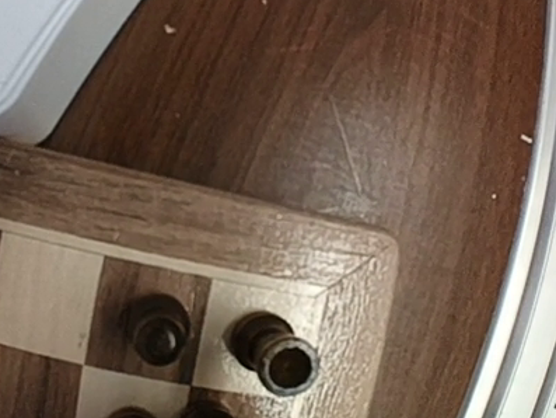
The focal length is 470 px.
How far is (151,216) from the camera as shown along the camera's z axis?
4.78 inches

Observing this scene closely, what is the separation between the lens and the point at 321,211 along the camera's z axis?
15.9 cm

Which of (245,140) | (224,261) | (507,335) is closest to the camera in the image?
(224,261)

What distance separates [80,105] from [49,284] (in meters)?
0.061

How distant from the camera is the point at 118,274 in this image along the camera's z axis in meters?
0.118

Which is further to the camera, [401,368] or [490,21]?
[490,21]

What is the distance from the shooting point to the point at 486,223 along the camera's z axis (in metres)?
0.176

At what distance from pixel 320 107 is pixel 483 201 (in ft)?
0.250

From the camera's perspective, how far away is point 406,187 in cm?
16.8

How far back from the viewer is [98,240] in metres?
0.117

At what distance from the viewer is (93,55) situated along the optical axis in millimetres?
135

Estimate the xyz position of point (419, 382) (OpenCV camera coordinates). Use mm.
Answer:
(54, 65, 164)

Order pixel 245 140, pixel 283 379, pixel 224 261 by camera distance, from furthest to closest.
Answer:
pixel 245 140
pixel 224 261
pixel 283 379

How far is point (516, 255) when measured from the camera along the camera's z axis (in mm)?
179

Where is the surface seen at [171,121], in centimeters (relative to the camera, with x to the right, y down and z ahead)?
(-3.5, -2.9, 14.9)

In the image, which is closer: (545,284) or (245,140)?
(245,140)

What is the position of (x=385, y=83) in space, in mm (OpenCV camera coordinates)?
(41, -46, 169)

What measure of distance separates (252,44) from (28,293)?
0.358ft

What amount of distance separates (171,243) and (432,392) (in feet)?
0.377

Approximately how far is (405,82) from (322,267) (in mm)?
84

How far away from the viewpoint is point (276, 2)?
16.1 centimetres

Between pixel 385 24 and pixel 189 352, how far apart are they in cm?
13.8

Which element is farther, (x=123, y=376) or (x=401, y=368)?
(x=401, y=368)
